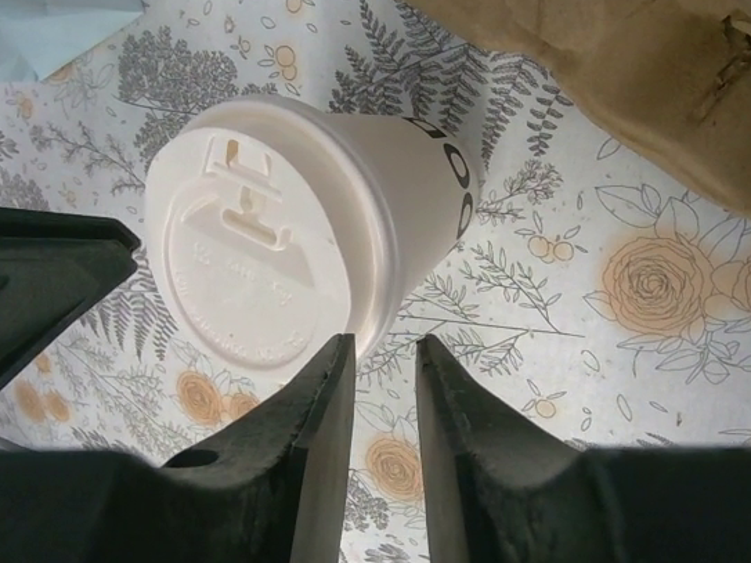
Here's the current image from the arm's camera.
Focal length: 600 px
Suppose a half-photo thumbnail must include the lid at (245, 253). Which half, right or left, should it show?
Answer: left
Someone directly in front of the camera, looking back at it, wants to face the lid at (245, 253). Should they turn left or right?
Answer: right
